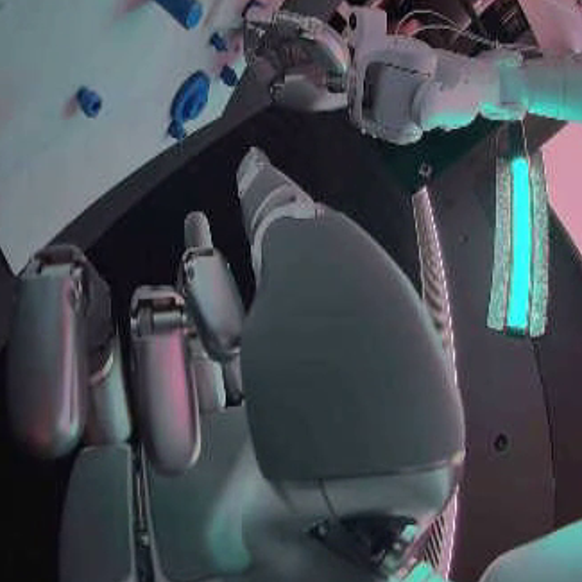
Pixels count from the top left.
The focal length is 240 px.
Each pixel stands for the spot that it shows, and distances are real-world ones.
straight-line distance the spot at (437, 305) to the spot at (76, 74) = 2134 millimetres
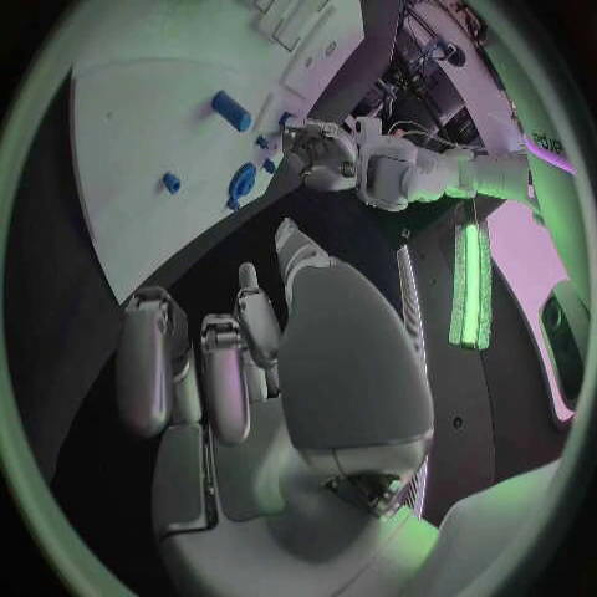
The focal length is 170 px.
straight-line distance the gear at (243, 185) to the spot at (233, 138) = 101 millimetres
